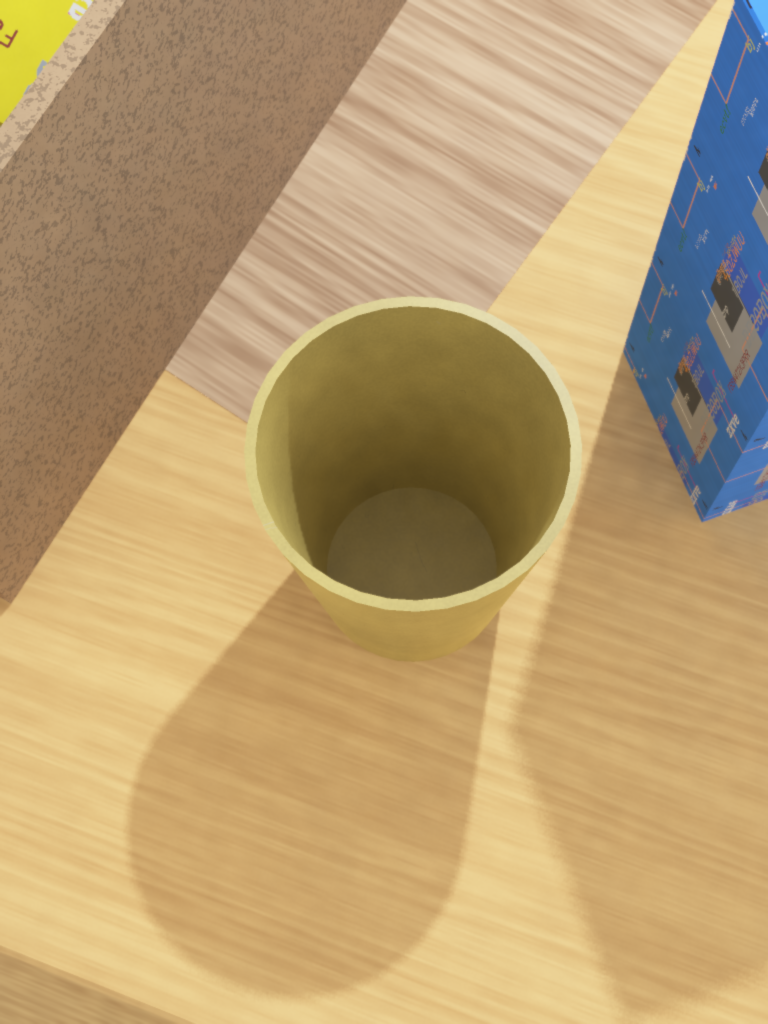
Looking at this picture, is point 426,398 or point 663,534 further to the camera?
point 663,534

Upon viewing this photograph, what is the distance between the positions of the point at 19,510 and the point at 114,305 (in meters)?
0.072

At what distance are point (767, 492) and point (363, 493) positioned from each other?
0.137 metres

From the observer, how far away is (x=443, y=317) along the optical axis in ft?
1.375

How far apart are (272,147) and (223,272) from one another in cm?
4.8

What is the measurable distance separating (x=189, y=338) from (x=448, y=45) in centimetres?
15.7

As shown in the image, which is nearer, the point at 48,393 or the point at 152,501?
the point at 48,393

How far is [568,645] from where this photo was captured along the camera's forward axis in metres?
0.501

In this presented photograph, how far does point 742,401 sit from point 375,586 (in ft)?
0.459

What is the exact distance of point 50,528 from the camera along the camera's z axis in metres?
0.508

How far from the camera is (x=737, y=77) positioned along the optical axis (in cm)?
36.5

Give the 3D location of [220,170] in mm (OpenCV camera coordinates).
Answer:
(-54, -113, 495)

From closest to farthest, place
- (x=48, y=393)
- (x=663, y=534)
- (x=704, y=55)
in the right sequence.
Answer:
(x=48, y=393) → (x=663, y=534) → (x=704, y=55)

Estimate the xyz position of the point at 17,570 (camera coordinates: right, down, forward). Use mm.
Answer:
(-123, 20, 499)

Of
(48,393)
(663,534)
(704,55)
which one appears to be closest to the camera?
(48,393)

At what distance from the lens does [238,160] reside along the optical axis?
0.505 meters

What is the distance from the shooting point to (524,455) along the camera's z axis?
449 mm

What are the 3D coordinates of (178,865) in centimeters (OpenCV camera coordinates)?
(-6.6, 11.4, 48.0)

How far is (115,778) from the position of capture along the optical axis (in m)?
0.489

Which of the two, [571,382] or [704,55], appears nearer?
[571,382]

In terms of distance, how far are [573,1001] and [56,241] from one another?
0.908 ft

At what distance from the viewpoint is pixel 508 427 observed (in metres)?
0.449

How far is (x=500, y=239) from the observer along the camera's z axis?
1.809 ft
